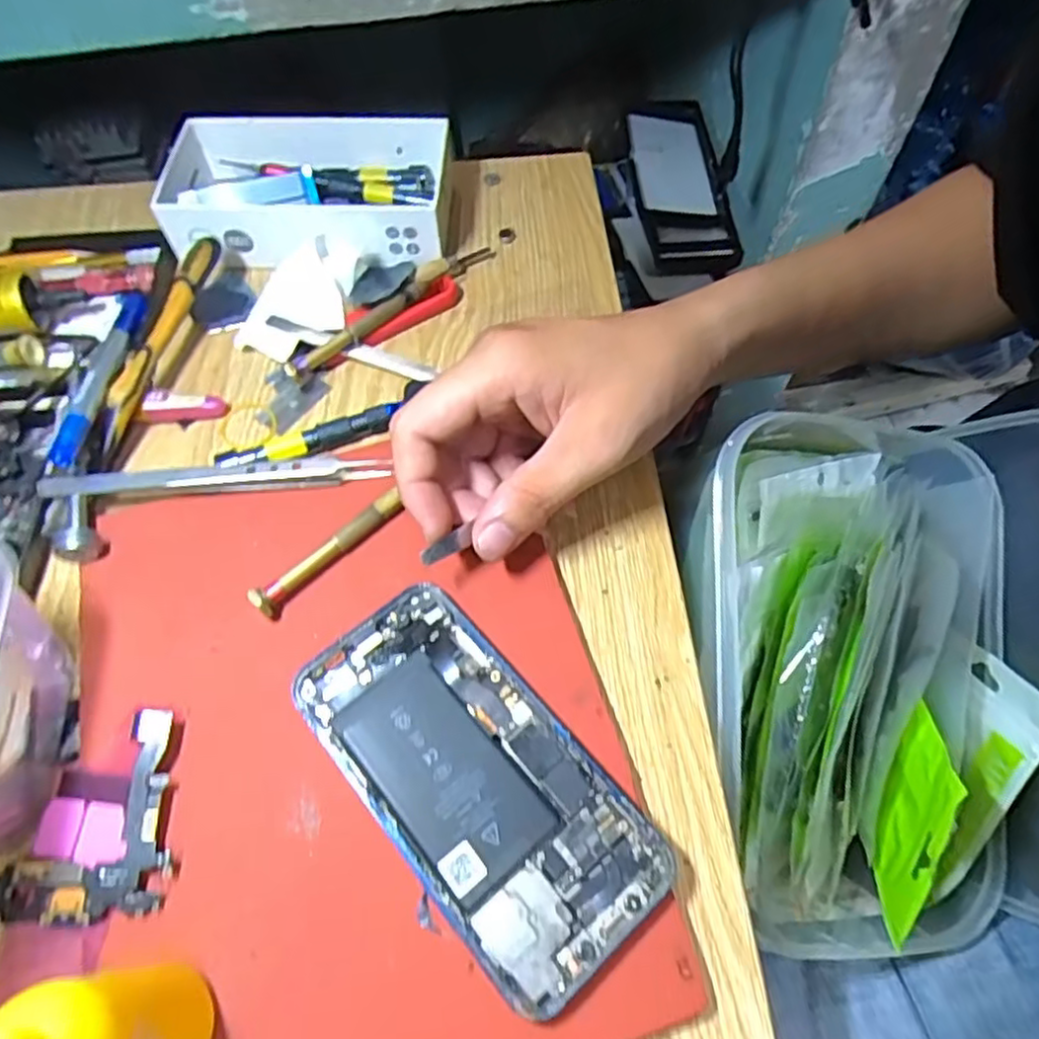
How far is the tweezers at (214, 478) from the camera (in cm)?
31.5
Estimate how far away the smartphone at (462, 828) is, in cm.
25.4
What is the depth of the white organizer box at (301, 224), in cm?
40.3
